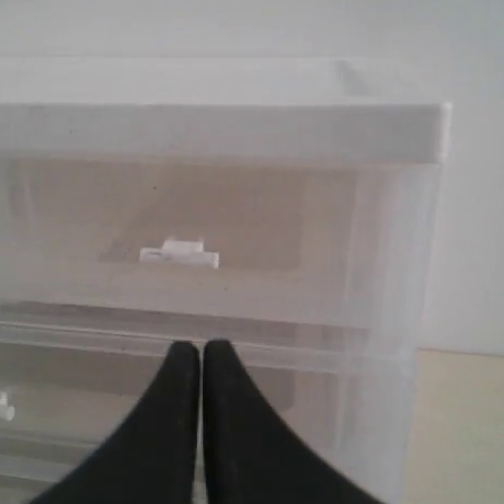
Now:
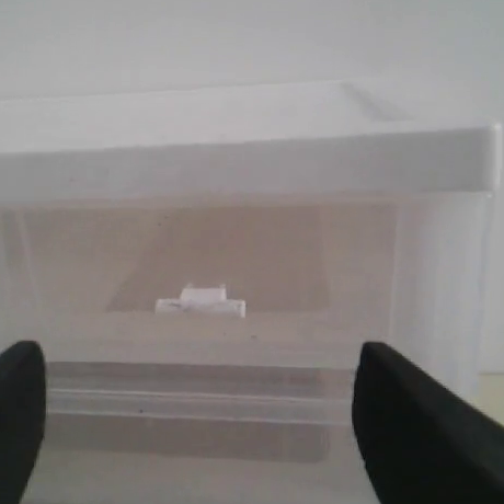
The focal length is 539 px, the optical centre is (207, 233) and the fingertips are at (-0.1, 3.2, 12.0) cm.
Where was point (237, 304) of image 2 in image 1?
[211, 256]
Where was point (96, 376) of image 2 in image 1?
[86, 318]
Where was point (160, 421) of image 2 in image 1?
[139, 358]
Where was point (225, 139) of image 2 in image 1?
[209, 102]
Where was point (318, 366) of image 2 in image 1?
[284, 320]
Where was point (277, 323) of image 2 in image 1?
[250, 279]
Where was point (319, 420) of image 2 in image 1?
[286, 365]
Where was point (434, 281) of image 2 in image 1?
[387, 247]
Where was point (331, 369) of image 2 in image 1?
[295, 323]
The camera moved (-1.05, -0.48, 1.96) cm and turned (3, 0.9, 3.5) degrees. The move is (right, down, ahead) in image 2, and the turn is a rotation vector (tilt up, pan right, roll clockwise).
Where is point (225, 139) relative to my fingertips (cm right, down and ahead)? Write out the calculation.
In image 1: (209, 102)
Lens distortion: small
With the camera's turn undone = (209, 102) rotated by (-3, -0.9, -3.5) degrees = (194, 132)
Parallax in x = 194 - 225 = -31 px
Pixels from centre = 194 - 207 = -13 px
Depth = (focal length × move right - pixels from centre × move ahead) / parallax = (539 × (-1.05) - (-13) × 1.96) / (-31) = (-565.95 - (-25.48)) / (-31) = -540.47 / (-31) = 17.4 cm
Right of the camera = (x - centre x) × depth / focal length = (225 - 207) × 17.4 / 539 = 0.6 cm
Down from the camera = (y - centre y) × depth / focal length = (139 - 233) × 17.4 / 539 = -3.0 cm
Offset = (right, down, depth) - fingertips = (0.6, -3.0, 17.4) - (-0.1, 3.2, 12.0) = (0.7, -6.2, 5.4) cm
Between the fingers? no
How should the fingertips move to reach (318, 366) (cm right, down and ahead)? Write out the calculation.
In image 1: (284, 320)
Lens distortion: small
With the camera's turn undone = (284, 320) rotated by (-3, -0.9, -3.5) degrees = (282, 344)
Parallax in x = 282 - 318 = -36 px
Pixels from centre = 282 - 207 = 75 px
Depth = (focal length × move right - pixels from centre × move ahead) / parallax = (539 × (-1.05) - 75 × 1.96) / (-36) = (-565.95 - 147) / (-36) = -712.95 / (-36) = 19.8 cm
Right of the camera = (x - centre x) × depth / focal length = (318 - 207) × 19.8 / 539 = 4.1 cm
Down from the camera = (y - centre y) × depth / focal length = (366 - 233) × 19.8 / 539 = 4.9 cm
Offset = (right, down, depth) - fingertips = (4.1, 4.9, 19.8) - (-0.1, 3.2, 12.0) = (4.2, 1.7, 7.8) cm
Between the fingers? no
